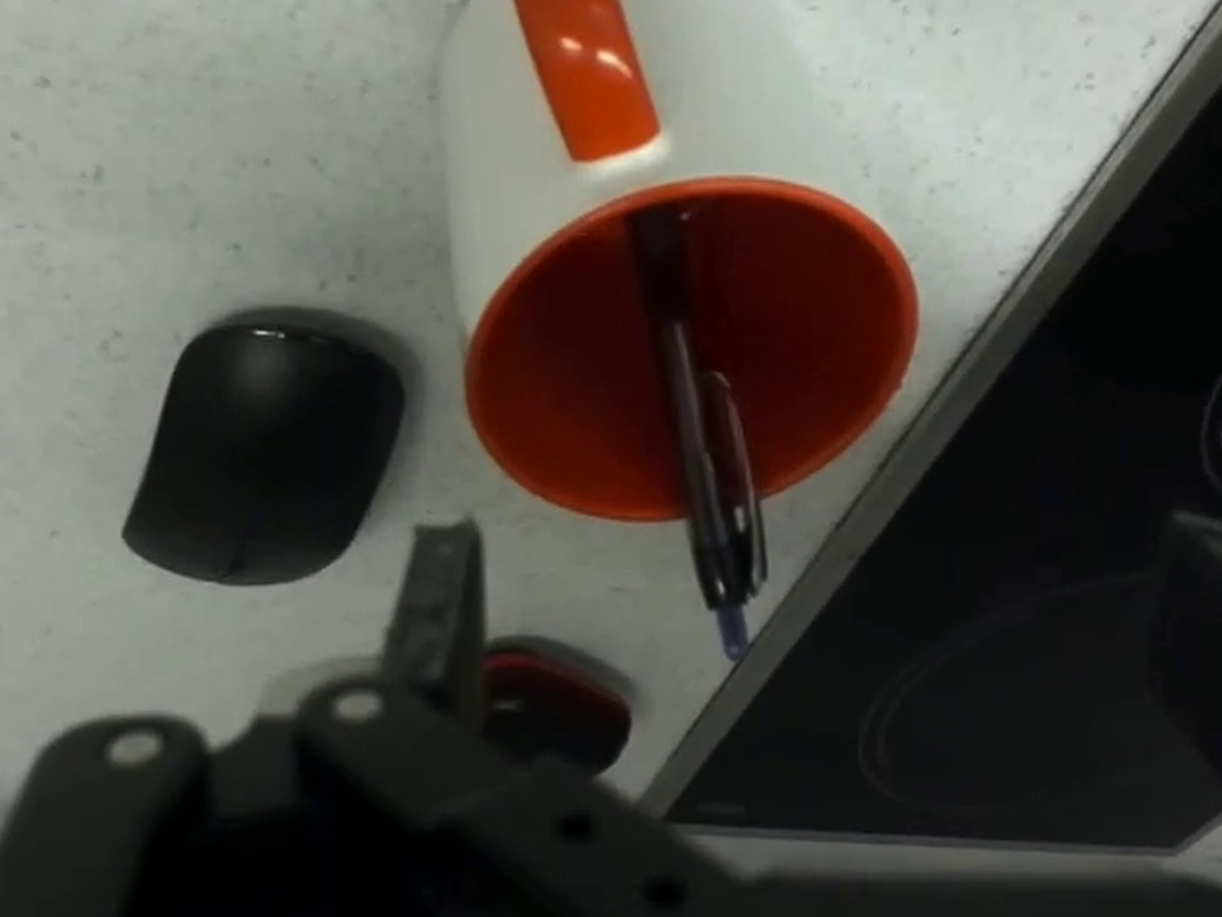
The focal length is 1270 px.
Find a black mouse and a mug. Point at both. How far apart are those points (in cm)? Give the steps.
Black mouse: pixel (268, 448), depth ≈ 34.2 cm
Mug: pixel (717, 49), depth ≈ 23.0 cm
Difference in the image plane ≈ 13.1 cm
Depth difference = 34.2 - 23.0 = 11.2 cm
Straight-line distance = sqrt(difference in the image plane^2 + depth difference^2) = sqrt(13.1^2 + 11.2^2) = 17.2 cm
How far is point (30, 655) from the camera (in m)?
0.429
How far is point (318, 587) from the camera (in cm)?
42.2
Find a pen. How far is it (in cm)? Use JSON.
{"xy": [691, 433], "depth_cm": 25.3}
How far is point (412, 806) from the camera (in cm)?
9.9
